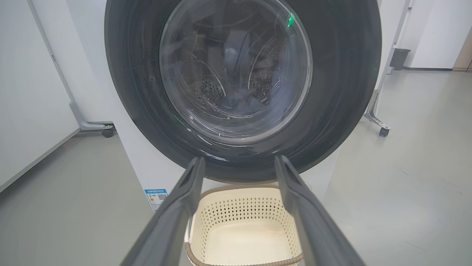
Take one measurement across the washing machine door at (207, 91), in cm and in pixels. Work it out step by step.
Physical size ≈ 43.5 cm
Endpoints: (117, 91), (372, 91)
Apparent size = 372 - 117 = 255 px
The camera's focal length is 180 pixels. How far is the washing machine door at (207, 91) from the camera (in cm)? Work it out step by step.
Depth = focal length * physical size / apparent size = 180 * 43.5 / 255 = 30.7 cm
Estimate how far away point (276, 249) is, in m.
0.452
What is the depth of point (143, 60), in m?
0.323
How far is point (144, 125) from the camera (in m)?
0.369
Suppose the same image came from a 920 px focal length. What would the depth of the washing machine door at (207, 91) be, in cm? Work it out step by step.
Depth = focal length * physical size / apparent size = 920 * 43.5 / 255 = 156.9 cm
